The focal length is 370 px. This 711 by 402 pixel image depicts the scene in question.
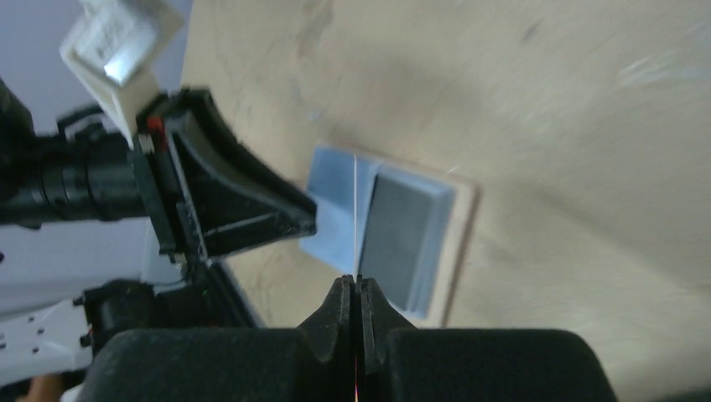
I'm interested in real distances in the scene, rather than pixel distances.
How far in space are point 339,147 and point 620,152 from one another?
20.0 cm

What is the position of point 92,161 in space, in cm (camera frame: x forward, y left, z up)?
(21.8, 16.3, 2.7)

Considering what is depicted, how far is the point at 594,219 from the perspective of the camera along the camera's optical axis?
7.05 inches

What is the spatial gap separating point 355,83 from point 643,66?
7.38 inches

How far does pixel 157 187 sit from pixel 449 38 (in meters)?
0.201

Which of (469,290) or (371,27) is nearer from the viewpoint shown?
(469,290)

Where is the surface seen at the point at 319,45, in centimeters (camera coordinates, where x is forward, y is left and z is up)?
(31.9, 3.8, 14.0)

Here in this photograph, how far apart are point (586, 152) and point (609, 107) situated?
22mm

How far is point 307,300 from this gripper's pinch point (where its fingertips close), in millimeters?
227

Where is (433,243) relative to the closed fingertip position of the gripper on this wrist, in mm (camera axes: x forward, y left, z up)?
(90, -49, 11)

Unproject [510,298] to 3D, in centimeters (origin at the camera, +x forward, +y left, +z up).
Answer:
(21.2, -8.7, -5.5)

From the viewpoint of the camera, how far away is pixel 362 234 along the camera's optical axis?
0.288 m

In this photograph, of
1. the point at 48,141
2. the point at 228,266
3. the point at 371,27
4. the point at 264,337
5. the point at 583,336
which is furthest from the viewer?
the point at 228,266

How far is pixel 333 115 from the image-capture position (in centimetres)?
31.2

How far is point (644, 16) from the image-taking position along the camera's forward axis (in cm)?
16.0

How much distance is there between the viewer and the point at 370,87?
280 millimetres

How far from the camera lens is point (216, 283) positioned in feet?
1.597

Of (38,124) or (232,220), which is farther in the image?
(38,124)

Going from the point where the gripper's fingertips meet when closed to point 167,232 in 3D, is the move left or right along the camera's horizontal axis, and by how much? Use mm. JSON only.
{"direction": "left", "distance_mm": 120}

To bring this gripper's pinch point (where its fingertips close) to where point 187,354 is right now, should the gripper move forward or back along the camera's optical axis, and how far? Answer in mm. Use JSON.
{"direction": "back", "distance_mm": 113}

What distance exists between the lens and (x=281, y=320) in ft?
1.306

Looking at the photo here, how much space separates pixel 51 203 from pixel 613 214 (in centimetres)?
31.4

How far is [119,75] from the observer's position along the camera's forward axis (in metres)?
0.183

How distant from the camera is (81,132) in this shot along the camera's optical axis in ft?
0.756

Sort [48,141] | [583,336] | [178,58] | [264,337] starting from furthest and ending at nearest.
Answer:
[178,58] > [48,141] > [583,336] > [264,337]

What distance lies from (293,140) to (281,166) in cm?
3.3

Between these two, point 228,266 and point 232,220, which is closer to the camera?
point 232,220
